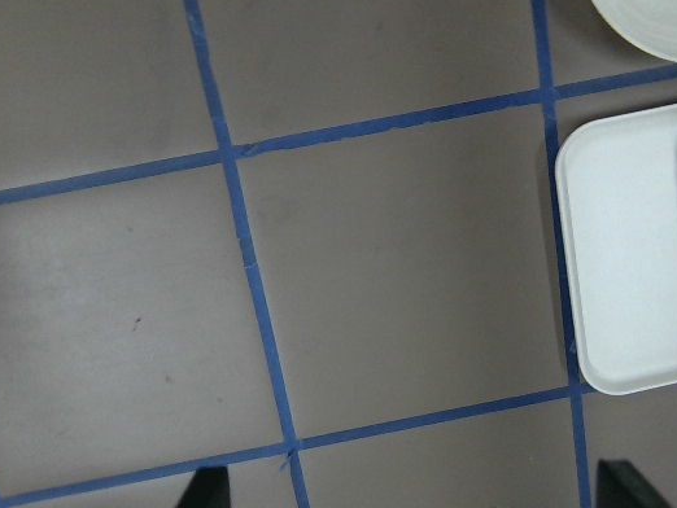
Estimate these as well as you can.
I want to know how far the point at <171, 227> is from the camera. Measure in inches. Leave out the unit. 17.8
I want the one farther from the camera, the point at <199, 421> or the point at <471, 13>. point at <199, 421>
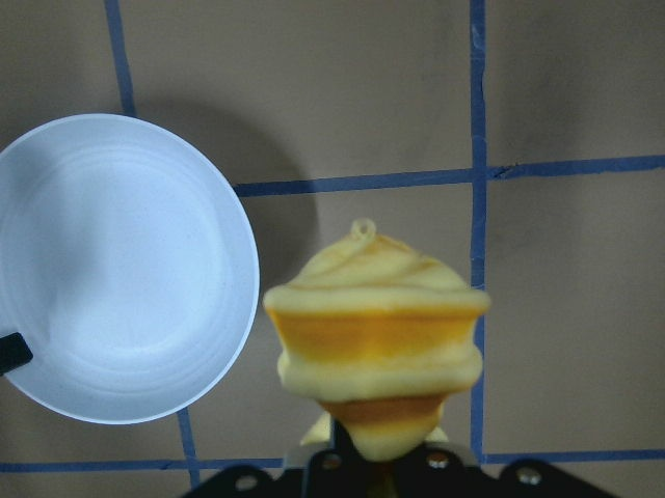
I want to know how far the point at <141, 364> is from the camera. Measure in inches. Leave out the unit. 15.2
